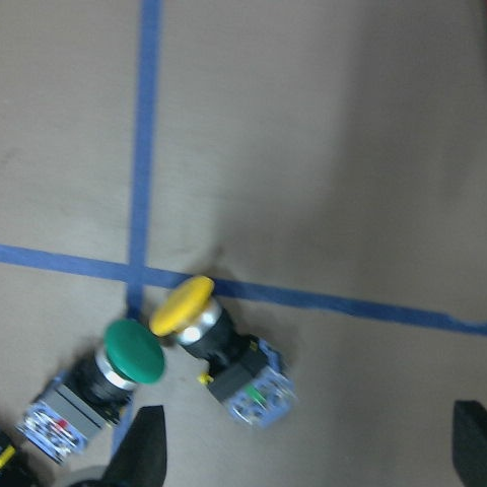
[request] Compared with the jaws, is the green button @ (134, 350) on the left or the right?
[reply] left
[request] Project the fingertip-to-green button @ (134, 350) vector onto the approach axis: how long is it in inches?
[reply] 2.9 inches
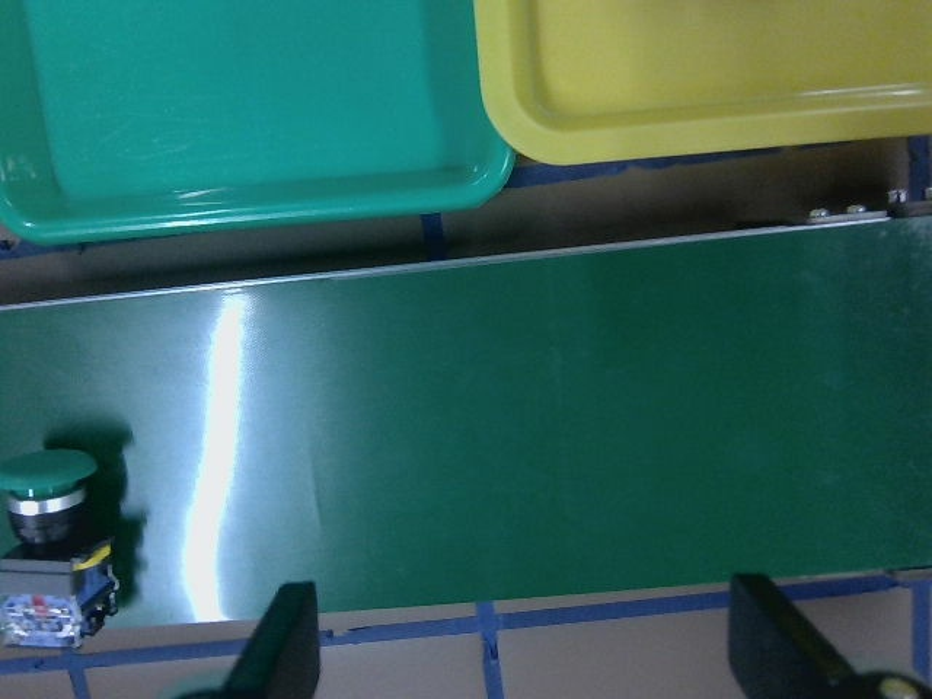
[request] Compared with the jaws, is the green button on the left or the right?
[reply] left
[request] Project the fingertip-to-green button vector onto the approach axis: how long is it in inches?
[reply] 4.5 inches
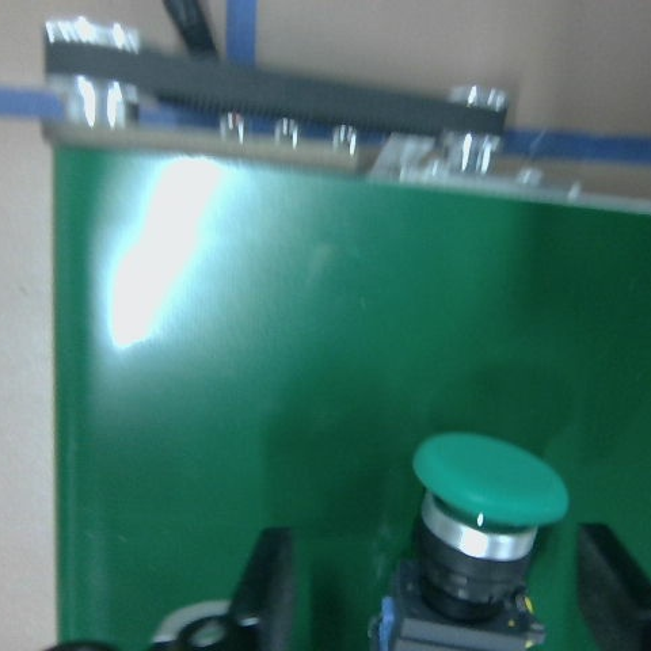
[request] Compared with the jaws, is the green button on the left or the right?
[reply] right
